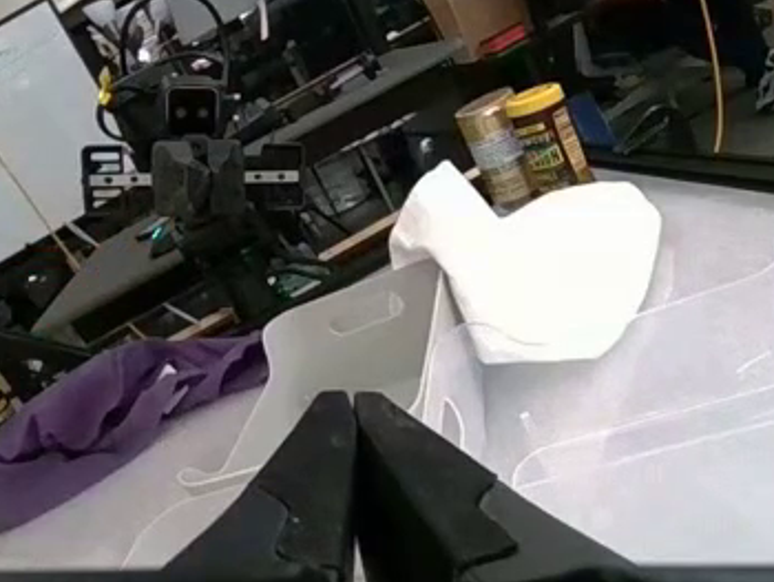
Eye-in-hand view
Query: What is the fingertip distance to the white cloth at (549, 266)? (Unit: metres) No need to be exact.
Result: 0.39 m
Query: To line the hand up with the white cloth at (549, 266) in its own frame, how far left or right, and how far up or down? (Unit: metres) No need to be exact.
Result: right 0.16 m and down 0.09 m
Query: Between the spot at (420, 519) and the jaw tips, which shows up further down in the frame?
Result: the spot at (420, 519)
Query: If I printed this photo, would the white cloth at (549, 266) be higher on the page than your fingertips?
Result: yes
